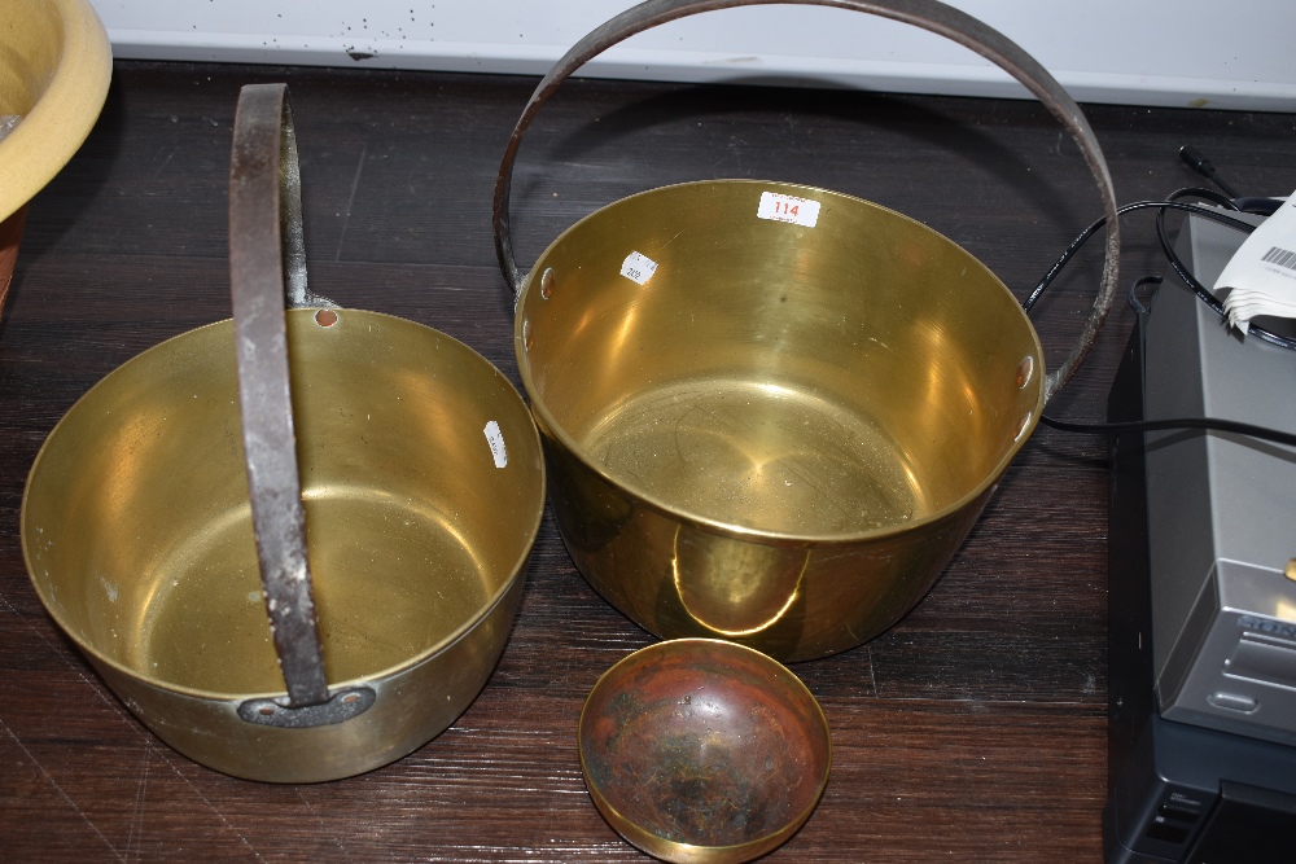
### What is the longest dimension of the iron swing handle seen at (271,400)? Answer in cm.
29.5 centimetres

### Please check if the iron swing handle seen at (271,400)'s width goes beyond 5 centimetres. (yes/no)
no

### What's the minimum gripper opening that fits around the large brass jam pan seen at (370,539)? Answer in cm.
29.6 centimetres

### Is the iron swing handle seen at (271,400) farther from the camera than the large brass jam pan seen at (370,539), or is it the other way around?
the large brass jam pan

